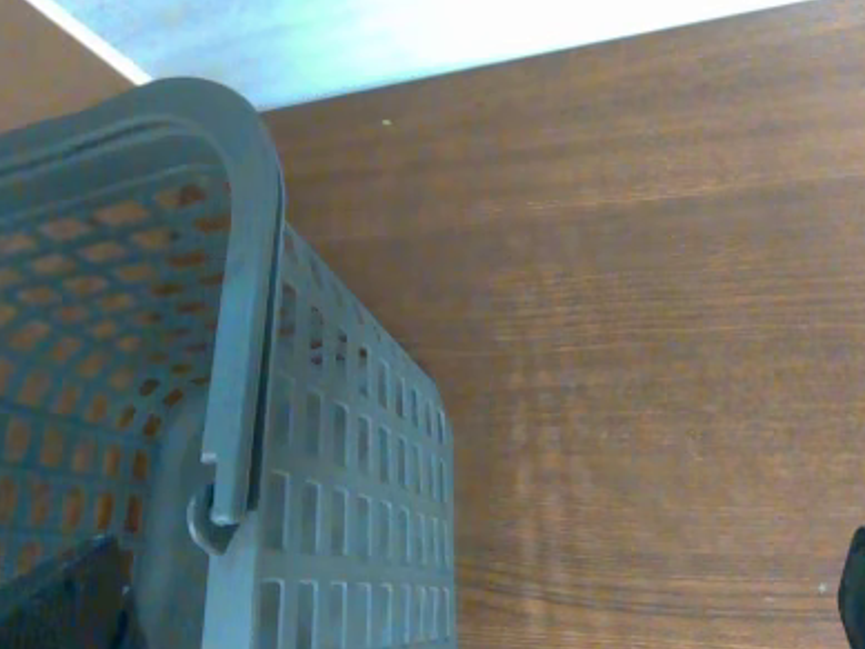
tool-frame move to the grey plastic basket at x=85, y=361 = left by 254 millimeters, down by 150 millimeters, forward by 318 millimeters
